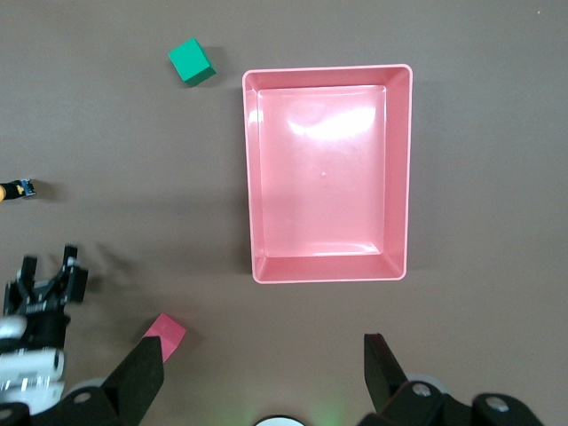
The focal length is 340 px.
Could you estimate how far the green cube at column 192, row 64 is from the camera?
It's roughly 522mm from the lens.
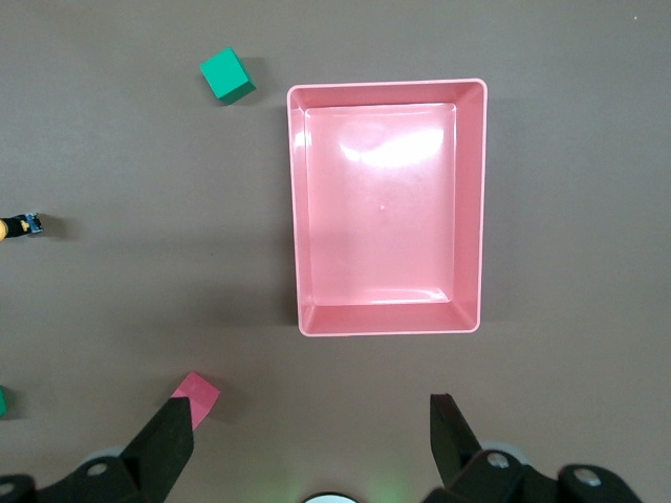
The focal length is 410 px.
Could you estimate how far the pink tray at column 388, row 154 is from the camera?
It's roughly 585mm from the lens.
